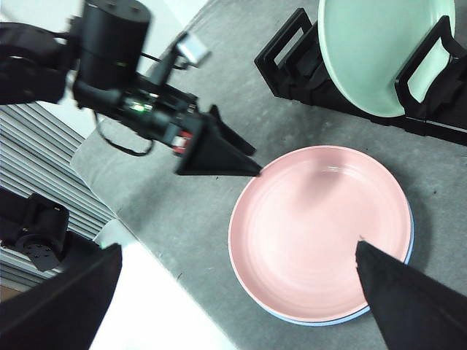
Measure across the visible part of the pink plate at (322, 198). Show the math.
Physical span ≈ 20.1 cm
Edges: (259, 303), (376, 161)
Span in the image = √((376 - 259)² + (303 - 161)²) = 184 px
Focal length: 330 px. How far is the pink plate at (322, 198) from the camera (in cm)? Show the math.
Depth = focal length × physical span / span in the image = 330 × 20.1 / 184 = 36.0 cm
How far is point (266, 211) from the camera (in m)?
0.425
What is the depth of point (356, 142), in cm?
43.0
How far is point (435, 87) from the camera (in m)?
0.387
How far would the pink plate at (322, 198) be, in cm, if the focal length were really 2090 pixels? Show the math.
Depth = focal length × physical span / span in the image = 2090 × 20.1 / 184 = 228.3 cm
